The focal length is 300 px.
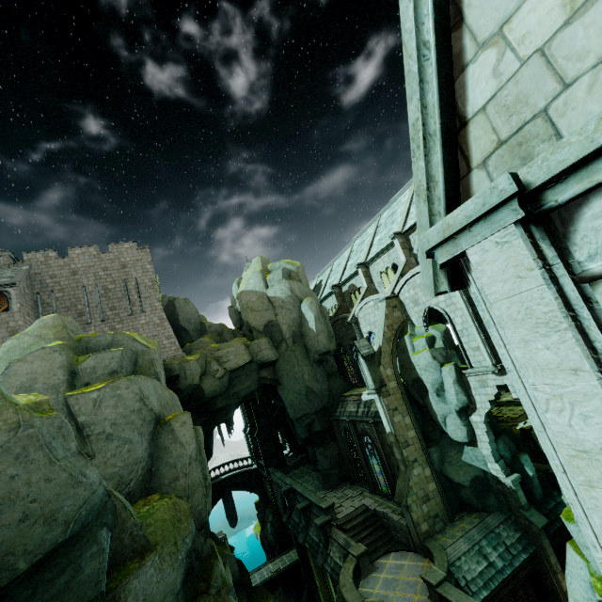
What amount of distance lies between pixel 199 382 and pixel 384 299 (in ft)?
52.3

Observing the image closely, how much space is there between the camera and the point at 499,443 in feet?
61.9

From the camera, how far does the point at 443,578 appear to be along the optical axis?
573 inches

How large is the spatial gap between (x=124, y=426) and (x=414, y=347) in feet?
58.8

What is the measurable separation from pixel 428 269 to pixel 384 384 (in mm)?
19068

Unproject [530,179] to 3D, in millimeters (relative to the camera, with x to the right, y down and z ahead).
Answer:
(1327, -703, 1736)

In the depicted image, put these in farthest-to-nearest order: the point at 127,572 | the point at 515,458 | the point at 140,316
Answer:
the point at 140,316
the point at 515,458
the point at 127,572

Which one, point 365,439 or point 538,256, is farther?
point 365,439

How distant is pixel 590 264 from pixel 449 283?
95cm

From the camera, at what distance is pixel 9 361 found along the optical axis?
1398 cm

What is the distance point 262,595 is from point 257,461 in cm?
1915

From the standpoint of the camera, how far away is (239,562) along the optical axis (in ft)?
89.7

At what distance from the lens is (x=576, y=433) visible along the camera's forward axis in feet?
5.83

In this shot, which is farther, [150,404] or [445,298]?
[445,298]

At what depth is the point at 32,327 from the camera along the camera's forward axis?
16.1 meters

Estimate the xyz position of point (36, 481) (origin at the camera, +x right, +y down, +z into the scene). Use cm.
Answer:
(-635, 432, 722)

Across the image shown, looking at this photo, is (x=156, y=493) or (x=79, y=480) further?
(x=156, y=493)

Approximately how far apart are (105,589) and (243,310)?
24.0 metres

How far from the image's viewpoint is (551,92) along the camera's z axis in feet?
6.10

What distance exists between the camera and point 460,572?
51.9ft

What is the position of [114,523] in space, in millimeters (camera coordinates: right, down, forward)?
(-5806, 6917, 9359)

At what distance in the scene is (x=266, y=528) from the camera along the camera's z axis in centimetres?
3778

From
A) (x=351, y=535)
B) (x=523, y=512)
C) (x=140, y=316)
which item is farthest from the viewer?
(x=140, y=316)
